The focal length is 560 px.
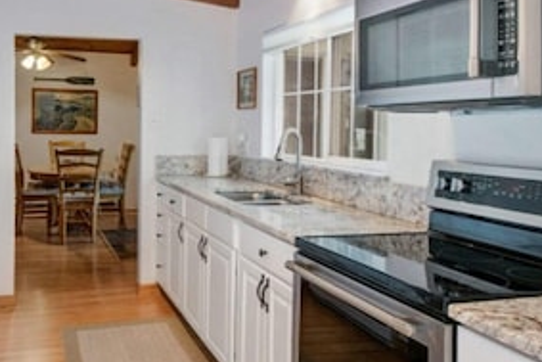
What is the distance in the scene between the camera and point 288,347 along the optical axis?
2.14 m

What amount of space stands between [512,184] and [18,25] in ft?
11.2

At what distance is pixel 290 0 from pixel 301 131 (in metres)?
0.81

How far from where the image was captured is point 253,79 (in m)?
4.06

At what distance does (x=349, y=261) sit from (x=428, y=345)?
36 centimetres

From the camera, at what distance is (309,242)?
6.29 feet

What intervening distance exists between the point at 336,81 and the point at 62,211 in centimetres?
366

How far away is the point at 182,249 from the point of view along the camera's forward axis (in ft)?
11.6

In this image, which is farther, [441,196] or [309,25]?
[309,25]

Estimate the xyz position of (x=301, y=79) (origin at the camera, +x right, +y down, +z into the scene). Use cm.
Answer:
(18, -66, 361)

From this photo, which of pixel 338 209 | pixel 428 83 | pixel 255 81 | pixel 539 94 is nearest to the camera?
pixel 539 94

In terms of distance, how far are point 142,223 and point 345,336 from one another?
113 inches

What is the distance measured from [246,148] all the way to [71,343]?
1.79 m

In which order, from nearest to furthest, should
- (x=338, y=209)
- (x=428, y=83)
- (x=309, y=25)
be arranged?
(x=428, y=83) < (x=338, y=209) < (x=309, y=25)

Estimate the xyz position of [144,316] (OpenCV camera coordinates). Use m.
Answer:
(-0.85, 0.89, 3.74)

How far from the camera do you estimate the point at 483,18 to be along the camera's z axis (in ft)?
4.84

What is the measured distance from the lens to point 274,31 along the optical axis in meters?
3.72

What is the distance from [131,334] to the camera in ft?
11.2

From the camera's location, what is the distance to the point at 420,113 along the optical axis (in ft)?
7.65

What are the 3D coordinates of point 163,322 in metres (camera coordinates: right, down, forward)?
(-0.71, 0.90, 3.65)

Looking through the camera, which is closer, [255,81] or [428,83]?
[428,83]

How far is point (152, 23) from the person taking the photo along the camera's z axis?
13.8ft

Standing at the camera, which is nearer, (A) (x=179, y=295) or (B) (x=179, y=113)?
(A) (x=179, y=295)
